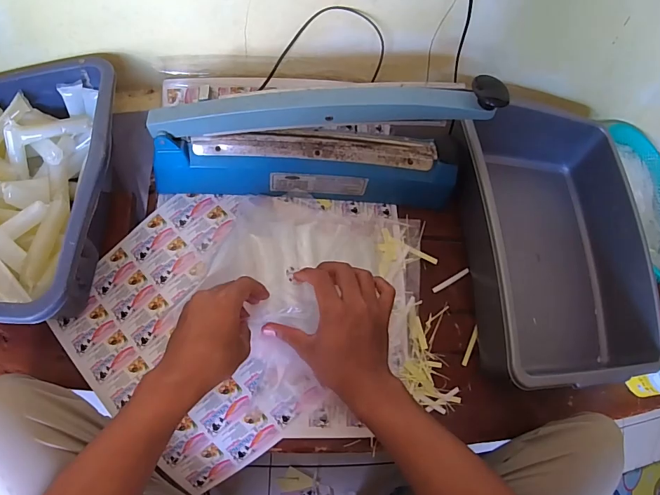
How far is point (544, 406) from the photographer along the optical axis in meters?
0.54

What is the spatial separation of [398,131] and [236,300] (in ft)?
1.22

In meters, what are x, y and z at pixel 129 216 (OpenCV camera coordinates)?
(-0.275, -0.047, 0.551)

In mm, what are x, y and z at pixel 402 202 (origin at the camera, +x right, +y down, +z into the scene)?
(101, -62, 583)

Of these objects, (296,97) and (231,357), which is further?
(296,97)

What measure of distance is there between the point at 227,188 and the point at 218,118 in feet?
0.37

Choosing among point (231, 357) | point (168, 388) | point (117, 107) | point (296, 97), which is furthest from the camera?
point (117, 107)

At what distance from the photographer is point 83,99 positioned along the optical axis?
0.49 m

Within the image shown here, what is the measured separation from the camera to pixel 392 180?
55.4 centimetres

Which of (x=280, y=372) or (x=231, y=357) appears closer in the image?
(x=231, y=357)

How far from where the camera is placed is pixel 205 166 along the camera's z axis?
0.51m

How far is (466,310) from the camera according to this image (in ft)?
1.85

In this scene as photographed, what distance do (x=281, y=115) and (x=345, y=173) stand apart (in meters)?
0.11

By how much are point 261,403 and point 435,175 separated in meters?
0.36

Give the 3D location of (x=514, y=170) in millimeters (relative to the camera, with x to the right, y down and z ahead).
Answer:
(299, -125, 634)

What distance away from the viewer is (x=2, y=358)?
0.43 metres

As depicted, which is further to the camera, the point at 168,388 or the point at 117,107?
the point at 117,107

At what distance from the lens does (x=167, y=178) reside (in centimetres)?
52.9

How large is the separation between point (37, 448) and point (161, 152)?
1.185 feet

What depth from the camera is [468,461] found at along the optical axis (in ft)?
1.20

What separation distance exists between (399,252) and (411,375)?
0.16 m

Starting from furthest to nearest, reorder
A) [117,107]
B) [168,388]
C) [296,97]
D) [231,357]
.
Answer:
[117,107] → [296,97] → [231,357] → [168,388]

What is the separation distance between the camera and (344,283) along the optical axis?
45.9 cm
